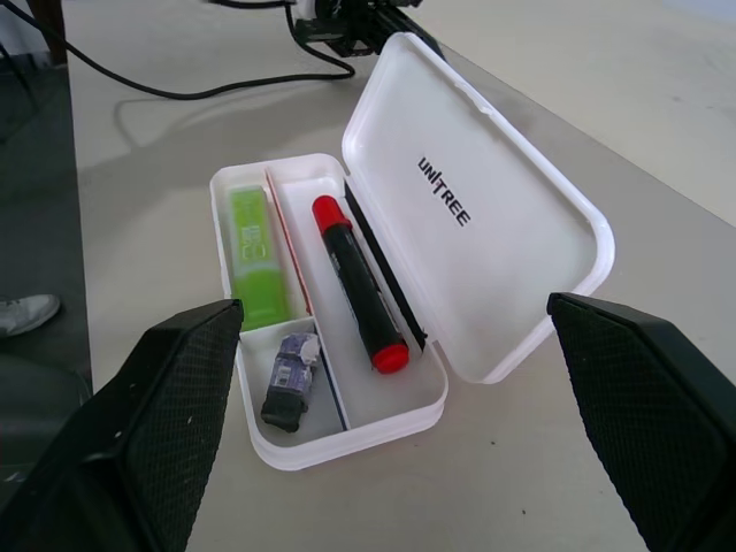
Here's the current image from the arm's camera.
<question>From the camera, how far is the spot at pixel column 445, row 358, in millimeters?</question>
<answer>226 millimeters</answer>
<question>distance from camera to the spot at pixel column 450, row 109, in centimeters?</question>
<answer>22.2 centimeters</answer>
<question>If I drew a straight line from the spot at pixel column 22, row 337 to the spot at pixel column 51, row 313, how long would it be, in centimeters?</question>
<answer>7.6 centimeters</answer>
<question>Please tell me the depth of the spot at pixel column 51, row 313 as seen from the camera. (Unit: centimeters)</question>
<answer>107.0 centimeters</answer>
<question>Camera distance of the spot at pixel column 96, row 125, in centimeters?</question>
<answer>37.2 centimeters</answer>
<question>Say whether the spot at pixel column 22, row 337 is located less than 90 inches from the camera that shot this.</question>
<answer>yes</answer>
